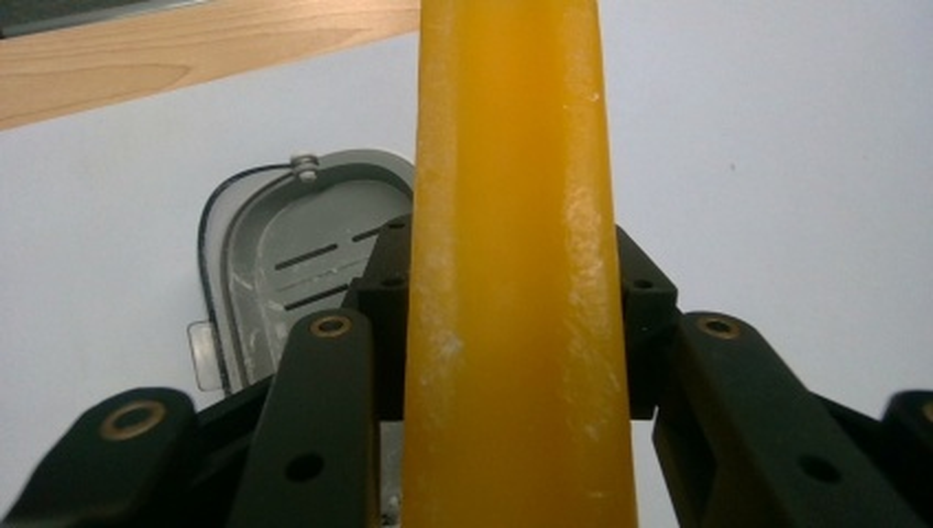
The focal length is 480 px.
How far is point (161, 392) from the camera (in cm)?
6.2
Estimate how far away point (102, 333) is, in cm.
18.6
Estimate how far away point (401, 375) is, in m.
0.085
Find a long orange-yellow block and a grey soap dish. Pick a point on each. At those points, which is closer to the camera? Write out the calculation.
Long orange-yellow block: pixel (516, 401), depth ≈ 7.0 cm
Grey soap dish: pixel (295, 214), depth ≈ 18.3 cm
Depths: 7.0 < 18.3
Closer: long orange-yellow block
